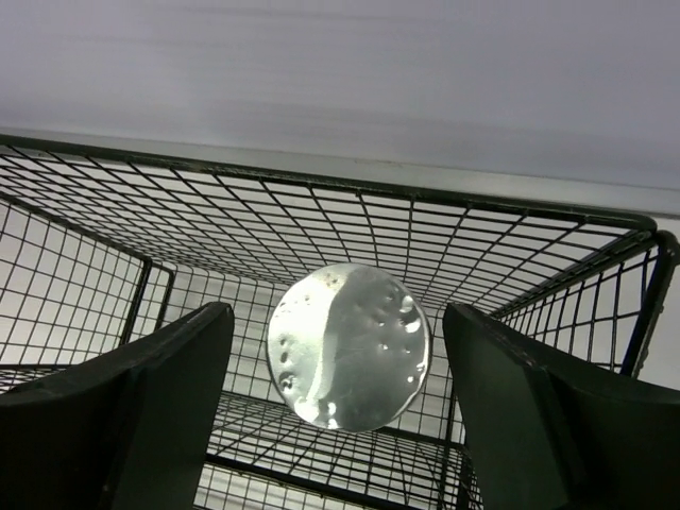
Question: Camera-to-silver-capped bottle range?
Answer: I'd estimate 14 centimetres.

